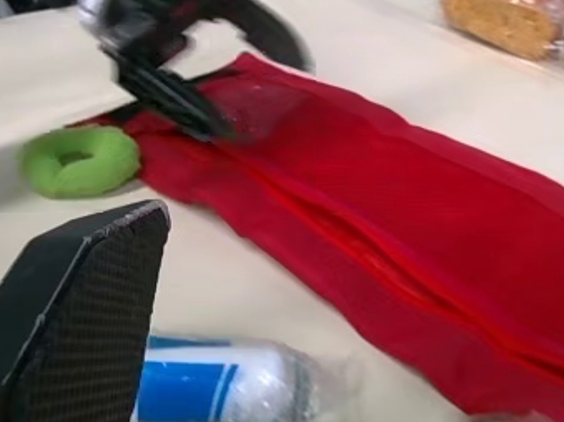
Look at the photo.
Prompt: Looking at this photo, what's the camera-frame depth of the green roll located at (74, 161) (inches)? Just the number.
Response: 16.3

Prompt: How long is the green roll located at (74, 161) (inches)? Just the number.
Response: 2.9

